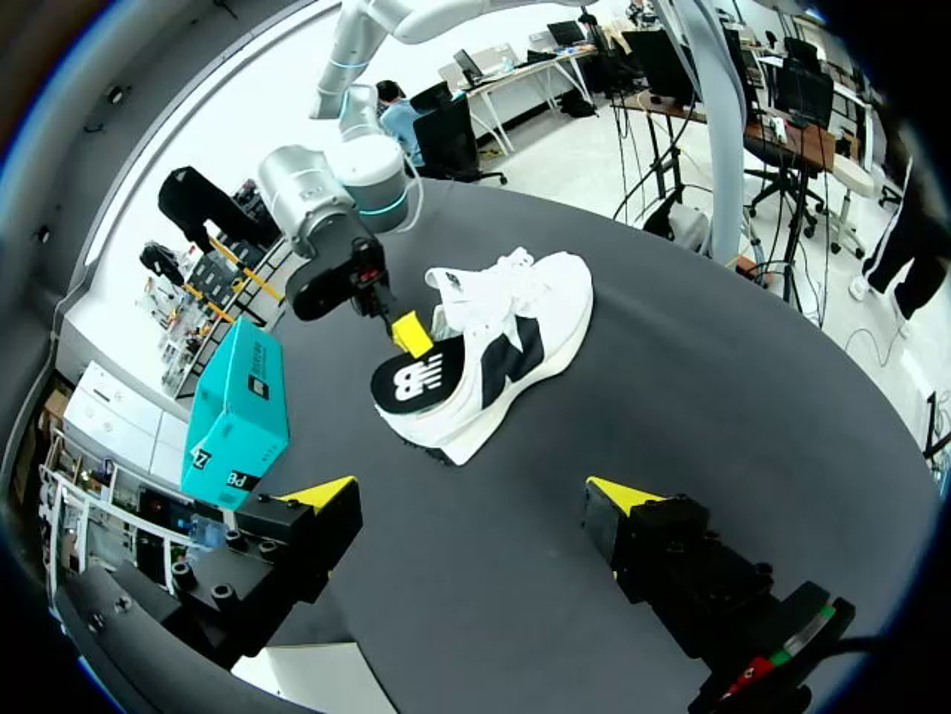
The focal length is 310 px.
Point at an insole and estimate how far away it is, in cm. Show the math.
Position in the image: (407, 386)
Endpoints: (374, 395), (462, 364)
Size in the image = √((462 - 374)² + (395 - 364)²) = 93 px
Actual size ≈ 8.9 cm
Depth = focal length · actual size / size in the image = 310 · 8.9 / 93 = 29.7 cm
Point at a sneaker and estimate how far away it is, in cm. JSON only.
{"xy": [510, 323], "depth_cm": 30.9}
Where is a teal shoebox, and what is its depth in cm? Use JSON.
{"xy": [239, 432], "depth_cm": 45.1}
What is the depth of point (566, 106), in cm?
249.1
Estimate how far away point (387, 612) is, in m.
0.278
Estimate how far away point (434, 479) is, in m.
0.349
